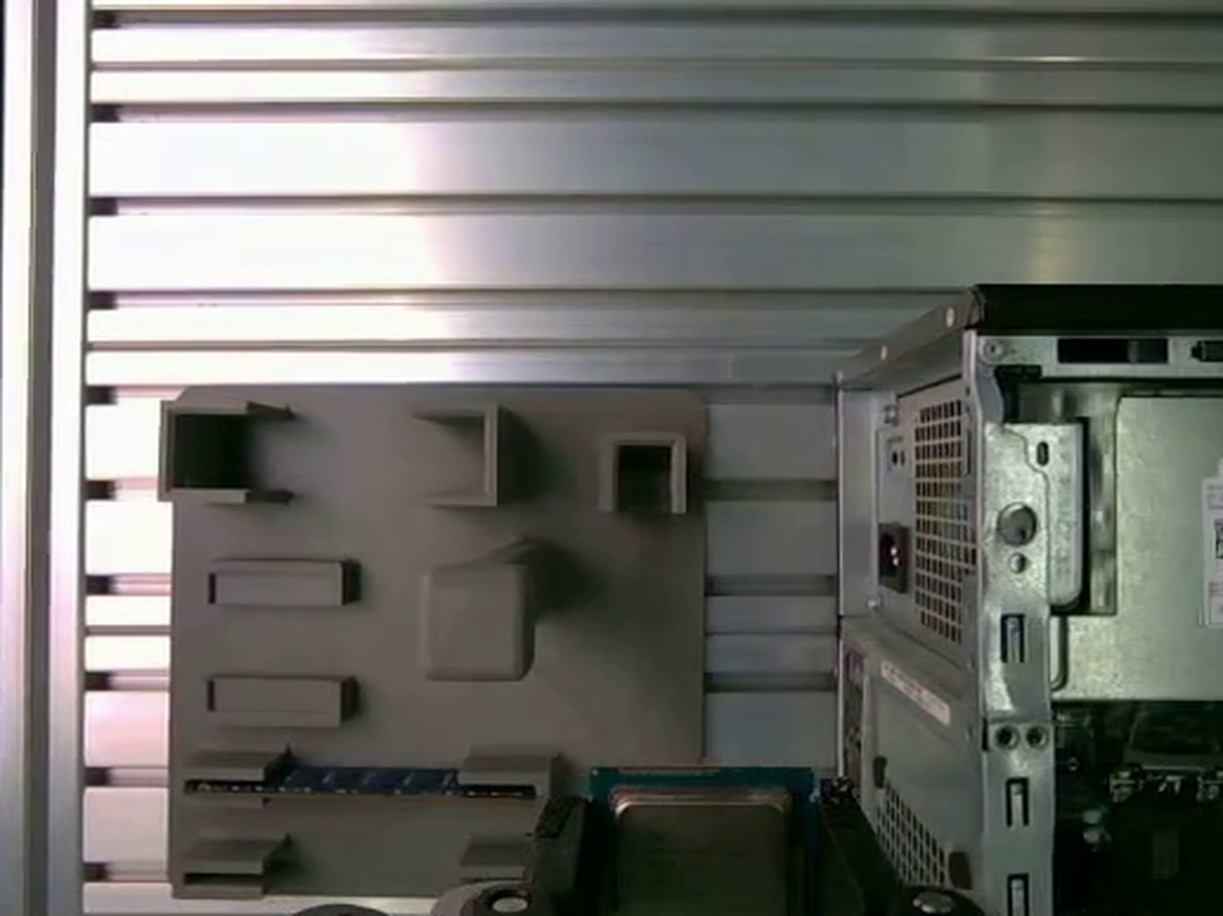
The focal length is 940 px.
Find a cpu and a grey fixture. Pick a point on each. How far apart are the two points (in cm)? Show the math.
Cpu: at (701, 884), depth ≈ 14.7 cm
Grey fixture: at (438, 623), depth ≈ 24.3 cm
Gap in the image plane ≈ 6.8 cm
Depth gap = 24.3 - 14.7 = 9.6 cm
Distance = √(gap in the image plane² + depth gap²) = √(6.8² + 9.6²) = 11.8 cm
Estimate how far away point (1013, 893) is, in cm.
21.5
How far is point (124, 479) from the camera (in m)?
0.393
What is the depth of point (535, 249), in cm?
39.2
